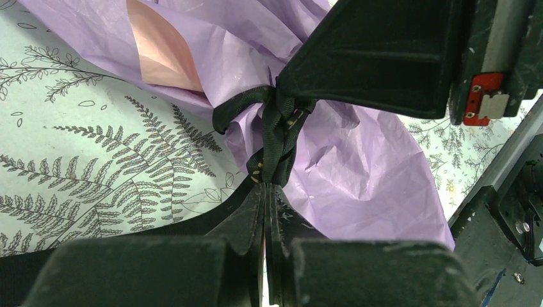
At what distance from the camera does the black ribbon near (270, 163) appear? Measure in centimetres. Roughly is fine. 15 cm
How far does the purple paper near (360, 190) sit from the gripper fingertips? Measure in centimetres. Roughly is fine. 9 cm
